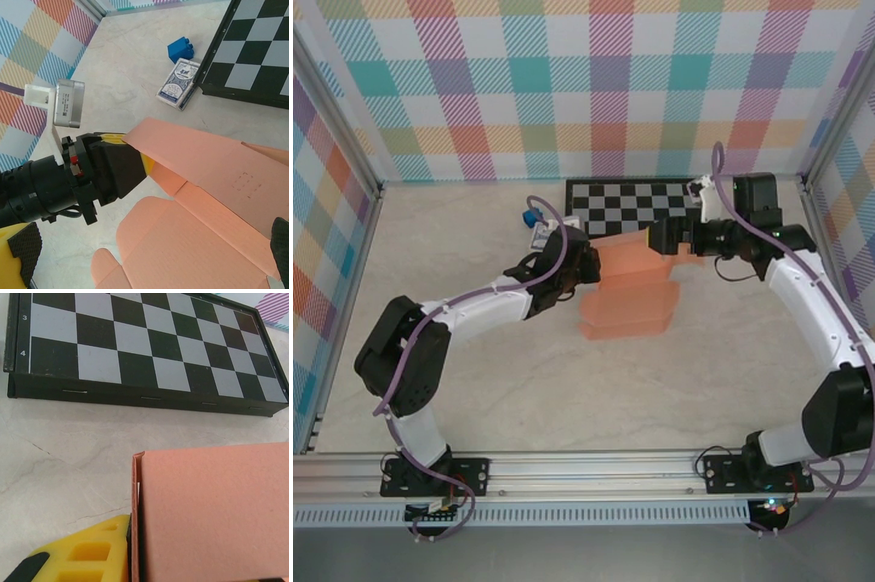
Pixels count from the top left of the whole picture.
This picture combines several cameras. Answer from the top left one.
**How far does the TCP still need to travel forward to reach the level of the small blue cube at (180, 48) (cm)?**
41.8

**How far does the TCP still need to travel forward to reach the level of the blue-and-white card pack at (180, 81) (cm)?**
37.6

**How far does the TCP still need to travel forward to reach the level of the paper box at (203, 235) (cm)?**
10.7

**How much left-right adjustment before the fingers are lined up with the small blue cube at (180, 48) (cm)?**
5.1 right

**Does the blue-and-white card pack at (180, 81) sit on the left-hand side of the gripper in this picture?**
No.

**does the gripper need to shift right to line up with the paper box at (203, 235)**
Yes.

